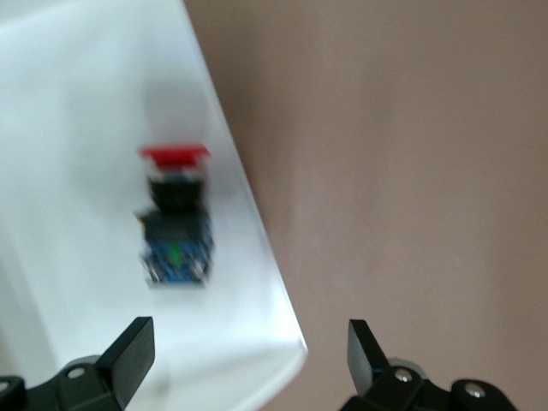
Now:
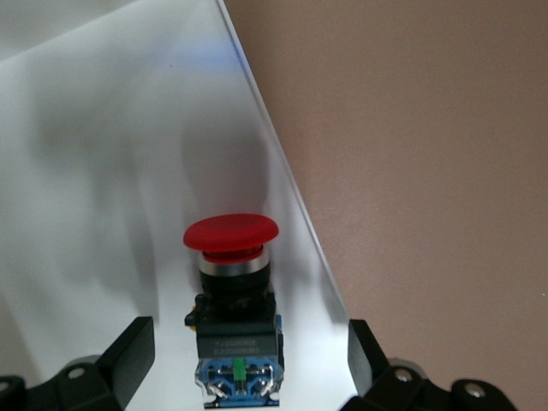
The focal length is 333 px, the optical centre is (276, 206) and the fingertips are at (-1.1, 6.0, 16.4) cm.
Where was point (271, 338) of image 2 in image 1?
[199, 229]
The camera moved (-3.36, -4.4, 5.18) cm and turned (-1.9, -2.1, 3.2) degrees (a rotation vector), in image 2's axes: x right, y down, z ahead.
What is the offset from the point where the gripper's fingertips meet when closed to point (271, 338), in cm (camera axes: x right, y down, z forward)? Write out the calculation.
Same point in image 1: (199, 229)
Lens distortion: small
Without the rotation = (199, 229) rotated by (1.9, 2.1, -3.2) degrees = (213, 222)
Disparity in y = 222 - 338 = -116 px
Pixels from centre = 222 - 206 = 16 px
Depth = (focal length * move down - pixels from centre * move ahead) / disparity = (333 * (-4.4) - 16 * 5.18) / (-116) = (-1465.2 - 82.88) / (-116) = -1548.08 / (-116) = 13.3 cm
Right of the camera = (x - centre x) * depth / focal length = (271 - 276) * 13.3 / 333 = -0.2 cm
Down from the camera = (y - centre y) * depth / focal length = (338 - 206) * 13.3 / 333 = 5.3 cm
From the fingertips = (right, down, depth) - fingertips = (-0.2, 5.3, 13.3) - (-1.1, 6.0, 16.4) = (0.9, -0.7, -3.1) cm
Would closing now pinch that exact spot? maybe
